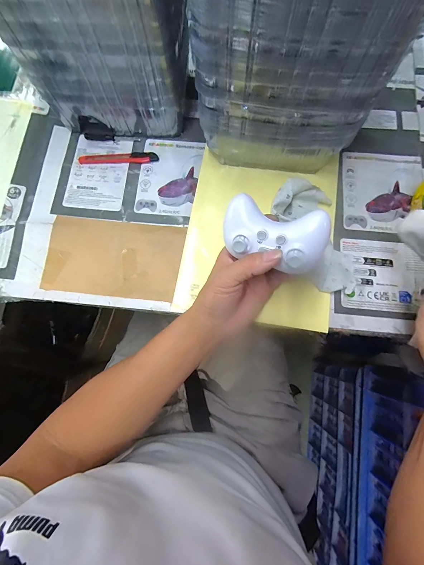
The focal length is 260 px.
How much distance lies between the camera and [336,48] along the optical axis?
9.06 inches

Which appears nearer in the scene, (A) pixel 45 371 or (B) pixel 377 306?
(B) pixel 377 306

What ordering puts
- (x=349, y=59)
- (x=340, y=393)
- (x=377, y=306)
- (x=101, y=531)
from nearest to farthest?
(x=101, y=531)
(x=349, y=59)
(x=377, y=306)
(x=340, y=393)

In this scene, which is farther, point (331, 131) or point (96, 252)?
point (96, 252)

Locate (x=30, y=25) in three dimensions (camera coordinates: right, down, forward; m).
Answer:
(-0.191, -0.271, 0.279)

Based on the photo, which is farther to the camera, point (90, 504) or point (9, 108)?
point (9, 108)

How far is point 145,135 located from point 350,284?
1.260ft

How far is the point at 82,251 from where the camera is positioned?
0.384m

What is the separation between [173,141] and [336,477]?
3.081 ft

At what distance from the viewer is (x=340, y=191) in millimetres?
395

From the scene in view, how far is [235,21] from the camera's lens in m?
0.223

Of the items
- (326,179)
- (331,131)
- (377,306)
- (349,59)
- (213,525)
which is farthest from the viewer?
(326,179)

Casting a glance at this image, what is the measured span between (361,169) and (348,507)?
30.76 inches

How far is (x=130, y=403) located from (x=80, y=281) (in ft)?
0.598

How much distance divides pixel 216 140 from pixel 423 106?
1.151 feet

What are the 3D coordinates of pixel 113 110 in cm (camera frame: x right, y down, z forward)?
(-14.0, -24.5, 37.6)

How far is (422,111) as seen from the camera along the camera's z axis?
1.389 ft

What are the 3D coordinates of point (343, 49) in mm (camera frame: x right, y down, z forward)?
(115, -203, 231)

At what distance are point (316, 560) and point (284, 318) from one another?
3.008 ft

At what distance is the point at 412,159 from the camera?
406 mm

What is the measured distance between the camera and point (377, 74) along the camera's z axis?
258mm

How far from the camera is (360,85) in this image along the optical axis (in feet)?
0.856

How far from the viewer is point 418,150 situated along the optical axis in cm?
40.9
